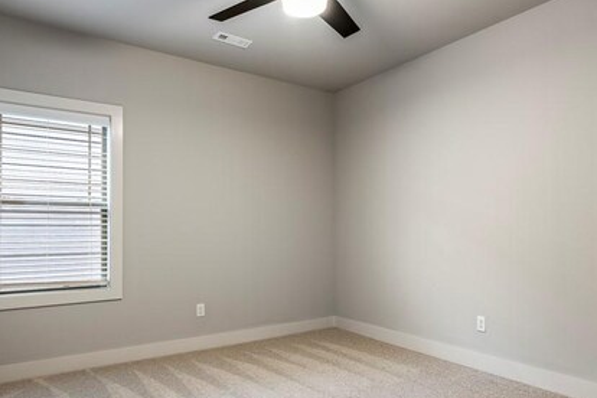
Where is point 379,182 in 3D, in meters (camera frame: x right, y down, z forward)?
(0.84, -0.16, 4.64)

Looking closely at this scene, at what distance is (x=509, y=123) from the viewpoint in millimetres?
3401

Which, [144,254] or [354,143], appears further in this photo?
[354,143]

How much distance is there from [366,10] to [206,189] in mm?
2153

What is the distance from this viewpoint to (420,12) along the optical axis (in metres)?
3.35

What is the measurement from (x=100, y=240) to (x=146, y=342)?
0.96 m

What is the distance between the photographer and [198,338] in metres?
4.27

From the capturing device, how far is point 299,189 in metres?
5.03

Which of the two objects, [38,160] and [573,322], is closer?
[573,322]

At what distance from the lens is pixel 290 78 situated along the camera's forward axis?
4.88 meters

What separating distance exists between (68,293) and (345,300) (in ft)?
8.83

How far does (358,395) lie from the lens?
2.99 m

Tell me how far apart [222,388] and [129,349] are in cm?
117

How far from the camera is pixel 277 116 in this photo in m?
4.94

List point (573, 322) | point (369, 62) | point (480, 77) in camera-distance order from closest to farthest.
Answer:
point (573, 322) → point (480, 77) → point (369, 62)

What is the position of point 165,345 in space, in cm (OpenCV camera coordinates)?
(-118, 131, 409)

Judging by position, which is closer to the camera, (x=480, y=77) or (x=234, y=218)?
(x=480, y=77)

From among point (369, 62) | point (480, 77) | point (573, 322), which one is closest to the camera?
point (573, 322)

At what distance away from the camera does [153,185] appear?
4.18 m

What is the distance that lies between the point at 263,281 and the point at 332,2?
2878mm

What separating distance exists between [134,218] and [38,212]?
700 mm

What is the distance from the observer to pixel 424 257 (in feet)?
13.3

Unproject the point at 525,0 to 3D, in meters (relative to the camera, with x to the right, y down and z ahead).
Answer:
(1.58, -1.37, 3.16)
